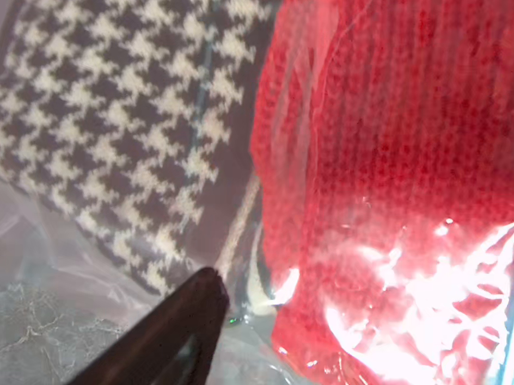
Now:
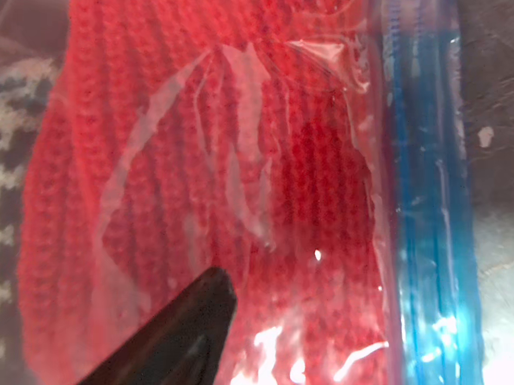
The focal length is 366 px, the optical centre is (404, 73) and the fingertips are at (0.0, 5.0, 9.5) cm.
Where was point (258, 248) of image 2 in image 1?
[439, 119]
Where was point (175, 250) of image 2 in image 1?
[373, 98]
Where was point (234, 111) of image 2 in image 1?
[448, 4]
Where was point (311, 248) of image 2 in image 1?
[477, 136]
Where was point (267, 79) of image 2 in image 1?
out of view
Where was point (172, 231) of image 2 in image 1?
[373, 84]
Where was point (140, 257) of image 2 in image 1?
[348, 95]
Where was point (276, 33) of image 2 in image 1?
out of view
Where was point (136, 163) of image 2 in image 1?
[363, 23]
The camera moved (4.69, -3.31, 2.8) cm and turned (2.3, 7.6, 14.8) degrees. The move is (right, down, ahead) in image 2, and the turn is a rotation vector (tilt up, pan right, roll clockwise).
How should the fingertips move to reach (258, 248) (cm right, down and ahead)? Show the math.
Same point in image 1: (439, 119)
Lens distortion: small
Without the rotation = (439, 119) rotated by (-2.3, -7.6, -14.8) degrees = (403, 129)
Disparity in x = 403 - 258 = 145 px
Pixels from centre = 403 - 404 = -1 px
Depth = (focal length * move right - pixels from centre * move ahead) / disparity = (366 * 4.69 - (-1) * 2.8) / 145 = (1716.54 - (-2.8)) / 145 = 1719.34 / 145 = 11.9 cm
Right of the camera: about -4.7 cm
Down from the camera: about 5.3 cm
From the fingertips = (right, down, depth) - fingertips = (-4.7, 5.3, 11.9) - (0.0, 5.0, 9.5) = (-4.7, 0.3, 2.4) cm
Between the fingers? no
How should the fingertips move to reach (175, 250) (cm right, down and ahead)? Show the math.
Same point in image 1: (373, 98)
Lens distortion: small
Without the rotation = (373, 98) rotated by (-2.3, -7.6, -14.8) degrees = (333, 127)
Disparity in x = 333 - 175 = 158 px
Pixels from centre = 333 - 404 = -71 px
Depth = (focal length * move right - pixels from centre * move ahead) / disparity = (366 * 4.69 - (-71) * 2.8) / 158 = (1716.54 - (-198.8)) / 158 = 1915.34 / 158 = 12.1 cm
Right of the camera: about -7.5 cm
Down from the camera: about 5.5 cm
From the fingertips = (right, down, depth) - fingertips = (-7.5, 5.5, 12.1) - (0.0, 5.0, 9.5) = (-7.5, 0.5, 2.6) cm
Between the fingers? no
